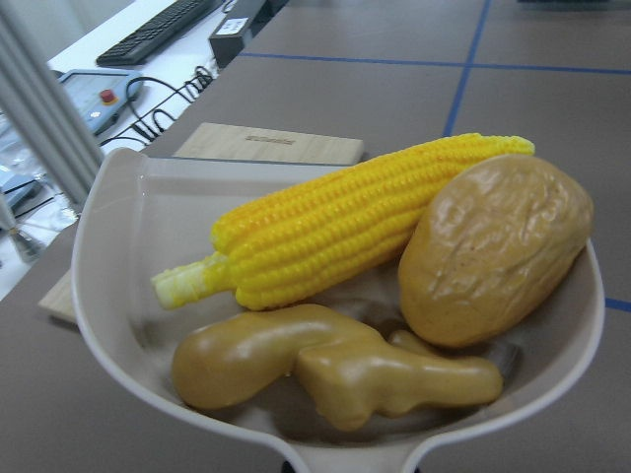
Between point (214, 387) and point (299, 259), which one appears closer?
point (214, 387)

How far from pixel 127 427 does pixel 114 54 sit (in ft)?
3.158

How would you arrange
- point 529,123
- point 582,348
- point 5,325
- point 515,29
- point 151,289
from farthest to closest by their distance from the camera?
1. point 515,29
2. point 529,123
3. point 5,325
4. point 151,289
5. point 582,348

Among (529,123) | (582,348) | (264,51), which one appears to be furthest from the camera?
(264,51)

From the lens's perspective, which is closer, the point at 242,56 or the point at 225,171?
the point at 225,171

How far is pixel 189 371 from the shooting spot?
0.613 feet

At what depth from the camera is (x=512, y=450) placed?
32.0 centimetres

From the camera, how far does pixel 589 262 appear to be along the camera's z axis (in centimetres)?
19.0

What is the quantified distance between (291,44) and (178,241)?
65.9 cm

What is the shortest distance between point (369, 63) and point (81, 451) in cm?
63.8

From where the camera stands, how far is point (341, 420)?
181 mm

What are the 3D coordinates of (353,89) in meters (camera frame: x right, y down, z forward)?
(0.056, -0.223, 0.681)

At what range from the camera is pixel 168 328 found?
0.228 m

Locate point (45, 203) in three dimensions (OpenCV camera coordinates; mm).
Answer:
(-442, -59, 749)

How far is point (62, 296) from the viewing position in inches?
18.23

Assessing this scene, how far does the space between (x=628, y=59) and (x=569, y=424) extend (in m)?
0.549

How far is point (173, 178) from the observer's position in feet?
0.883

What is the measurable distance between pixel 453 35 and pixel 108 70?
2.420 ft

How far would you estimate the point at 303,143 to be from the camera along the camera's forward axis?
0.578m

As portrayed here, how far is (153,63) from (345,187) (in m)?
1.005

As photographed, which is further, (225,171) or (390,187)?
(225,171)

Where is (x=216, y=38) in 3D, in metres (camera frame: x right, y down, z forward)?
(-0.208, -0.419, 0.957)

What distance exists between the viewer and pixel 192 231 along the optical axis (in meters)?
0.259
